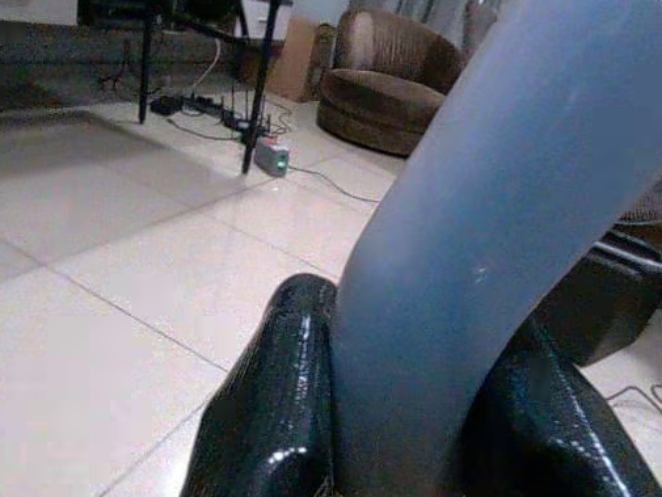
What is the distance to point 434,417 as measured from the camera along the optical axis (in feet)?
0.22

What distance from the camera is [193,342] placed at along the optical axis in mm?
1038

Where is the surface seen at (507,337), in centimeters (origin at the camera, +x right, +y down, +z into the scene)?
(2.1, 1.0, 6.2)

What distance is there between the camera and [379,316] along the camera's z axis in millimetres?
63

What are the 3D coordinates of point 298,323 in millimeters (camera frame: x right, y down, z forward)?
(-4, 10, 70)

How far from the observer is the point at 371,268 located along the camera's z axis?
2.54 inches

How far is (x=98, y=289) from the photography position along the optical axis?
1.11 meters

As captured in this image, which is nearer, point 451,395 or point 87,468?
point 451,395

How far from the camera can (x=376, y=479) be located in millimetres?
72

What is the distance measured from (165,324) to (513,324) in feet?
3.51

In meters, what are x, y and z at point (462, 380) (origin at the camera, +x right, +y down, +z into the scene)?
(0.016, 0.016, 0.063)

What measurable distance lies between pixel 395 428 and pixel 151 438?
0.87 m

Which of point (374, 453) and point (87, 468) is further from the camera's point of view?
point (87, 468)

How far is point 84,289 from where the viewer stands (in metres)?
1.10

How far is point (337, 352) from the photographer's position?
6.8 cm

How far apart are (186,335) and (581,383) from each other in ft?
3.45

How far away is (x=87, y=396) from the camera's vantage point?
87.4 cm

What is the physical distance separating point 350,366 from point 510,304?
0.83 inches

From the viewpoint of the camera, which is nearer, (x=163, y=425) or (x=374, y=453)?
(x=374, y=453)

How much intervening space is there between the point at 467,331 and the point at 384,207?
18 mm
